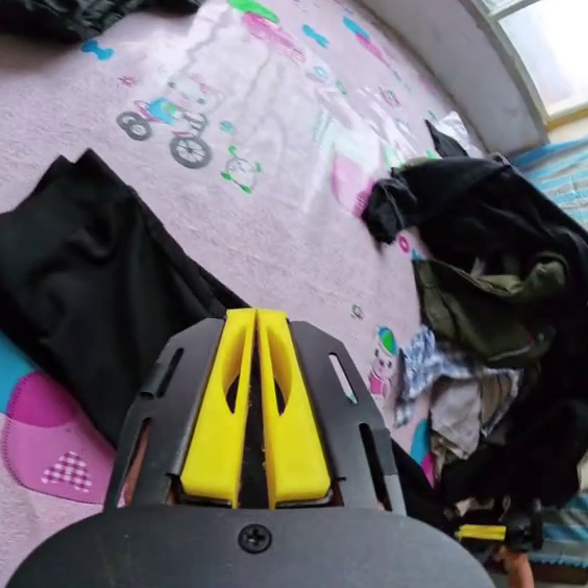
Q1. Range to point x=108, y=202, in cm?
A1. Depth: 25.4 cm.

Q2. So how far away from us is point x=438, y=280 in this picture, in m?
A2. About 0.650 m from the camera.

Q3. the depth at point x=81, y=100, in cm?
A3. Depth: 27.2 cm.

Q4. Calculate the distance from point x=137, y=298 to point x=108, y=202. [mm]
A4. Roughly 107 mm in a straight line.

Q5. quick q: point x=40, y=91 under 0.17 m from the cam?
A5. no

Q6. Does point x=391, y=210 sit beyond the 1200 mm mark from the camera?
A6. no

